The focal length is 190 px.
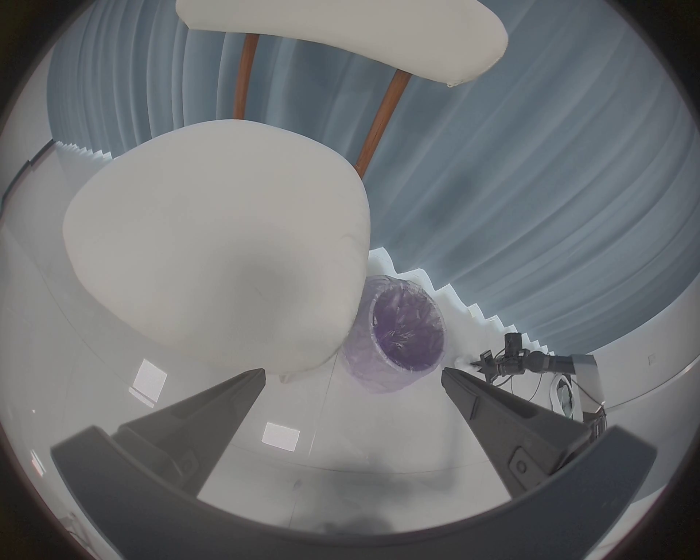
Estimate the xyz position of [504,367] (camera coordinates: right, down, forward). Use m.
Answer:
(0.450, 0.255, 0.426)

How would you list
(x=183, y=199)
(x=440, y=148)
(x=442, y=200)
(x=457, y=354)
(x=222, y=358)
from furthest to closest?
(x=457, y=354) → (x=442, y=200) → (x=440, y=148) → (x=183, y=199) → (x=222, y=358)

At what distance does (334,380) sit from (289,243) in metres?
0.492

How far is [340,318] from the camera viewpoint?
15.2 centimetres

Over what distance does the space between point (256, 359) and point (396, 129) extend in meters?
0.559

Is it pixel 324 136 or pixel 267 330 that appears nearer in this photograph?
pixel 267 330

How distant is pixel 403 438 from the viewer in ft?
1.627

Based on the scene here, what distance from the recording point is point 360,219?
0.214 metres

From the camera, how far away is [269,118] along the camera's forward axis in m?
0.365

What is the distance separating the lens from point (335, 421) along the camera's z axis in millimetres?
462

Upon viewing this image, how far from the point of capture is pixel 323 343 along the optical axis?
13.9 centimetres

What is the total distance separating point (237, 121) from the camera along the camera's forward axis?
241 millimetres

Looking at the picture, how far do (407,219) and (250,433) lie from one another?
80.5 centimetres

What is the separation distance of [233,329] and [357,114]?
510 millimetres

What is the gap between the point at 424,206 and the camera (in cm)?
56.8

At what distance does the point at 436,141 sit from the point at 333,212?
1.320 feet

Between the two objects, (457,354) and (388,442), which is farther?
(457,354)

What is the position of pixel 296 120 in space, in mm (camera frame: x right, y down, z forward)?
(-135, -400, 373)

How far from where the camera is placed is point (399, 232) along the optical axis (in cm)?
67.6

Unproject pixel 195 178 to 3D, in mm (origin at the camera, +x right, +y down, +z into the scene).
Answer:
(-175, -115, 159)

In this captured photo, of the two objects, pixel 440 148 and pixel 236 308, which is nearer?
pixel 236 308

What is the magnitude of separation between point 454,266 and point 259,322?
76.6 cm

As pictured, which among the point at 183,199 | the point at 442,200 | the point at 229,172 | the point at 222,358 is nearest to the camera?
the point at 222,358
